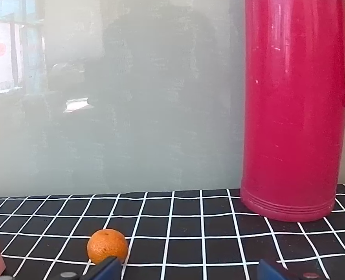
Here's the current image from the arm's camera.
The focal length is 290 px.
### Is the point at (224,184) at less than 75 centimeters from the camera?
Yes

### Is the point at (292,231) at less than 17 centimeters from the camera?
No

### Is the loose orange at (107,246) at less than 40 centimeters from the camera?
Yes

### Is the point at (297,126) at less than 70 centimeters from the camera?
Yes

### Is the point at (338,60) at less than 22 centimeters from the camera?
No

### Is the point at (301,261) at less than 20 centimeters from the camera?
No

